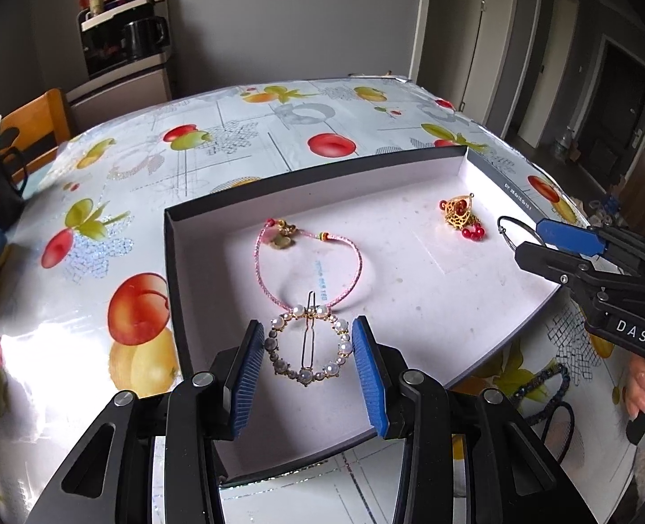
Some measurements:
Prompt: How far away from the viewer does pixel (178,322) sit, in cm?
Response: approx. 12.3cm

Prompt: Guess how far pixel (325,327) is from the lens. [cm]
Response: approx. 15.6cm

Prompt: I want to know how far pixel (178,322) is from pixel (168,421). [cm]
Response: approx. 7.7cm

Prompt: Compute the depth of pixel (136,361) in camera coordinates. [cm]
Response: approx. 13.9cm

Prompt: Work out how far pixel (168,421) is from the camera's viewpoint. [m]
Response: approx. 0.054m

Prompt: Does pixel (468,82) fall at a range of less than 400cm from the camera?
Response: yes

